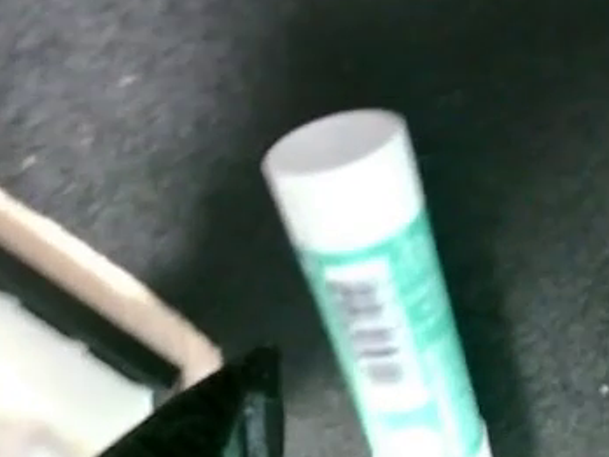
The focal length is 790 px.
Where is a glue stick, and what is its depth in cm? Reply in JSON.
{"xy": [387, 321], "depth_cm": 11.8}
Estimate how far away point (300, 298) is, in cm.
14.1
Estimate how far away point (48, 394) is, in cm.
14.2
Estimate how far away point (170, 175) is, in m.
0.13
